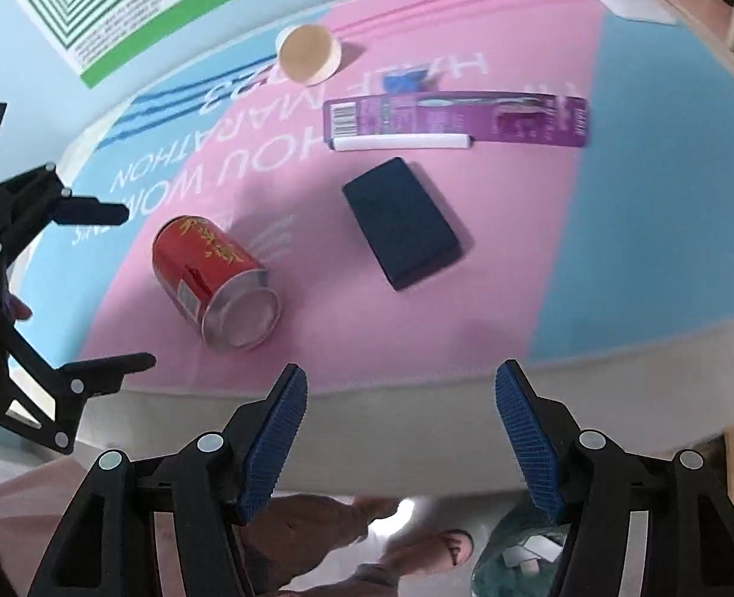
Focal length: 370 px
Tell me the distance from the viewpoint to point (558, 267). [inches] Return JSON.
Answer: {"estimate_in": 8.2}
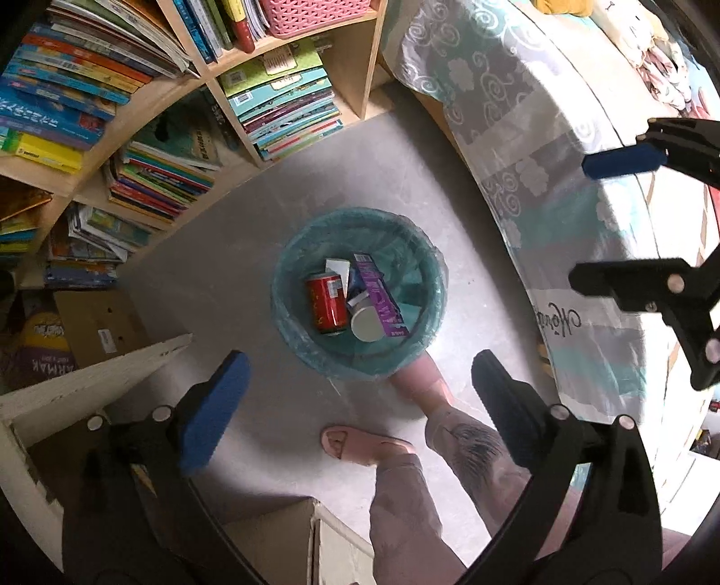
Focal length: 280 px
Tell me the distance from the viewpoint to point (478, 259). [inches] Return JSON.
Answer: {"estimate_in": 26.8}
